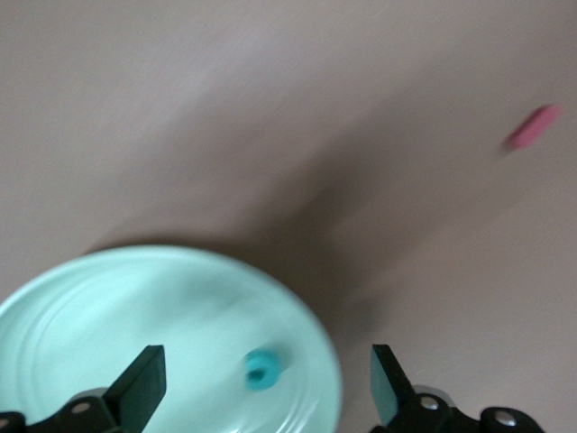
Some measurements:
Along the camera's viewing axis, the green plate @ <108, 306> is 18.8 centimeters out.
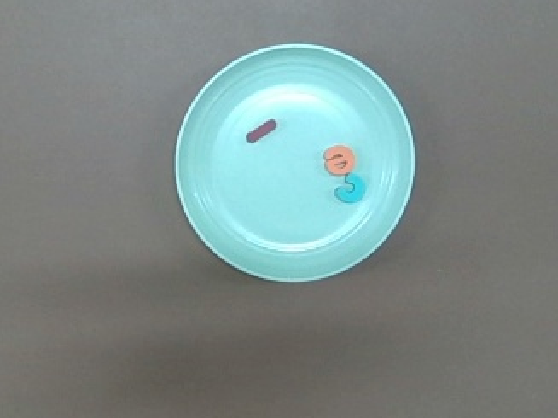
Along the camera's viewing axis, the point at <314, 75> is 55.6 centimeters out.
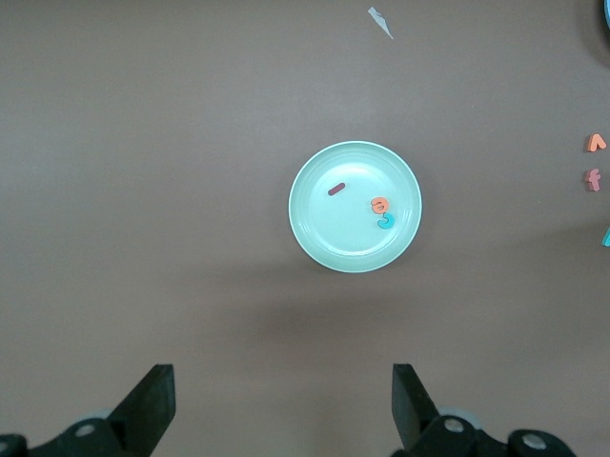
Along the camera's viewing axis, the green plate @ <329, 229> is 57.4 centimeters out.
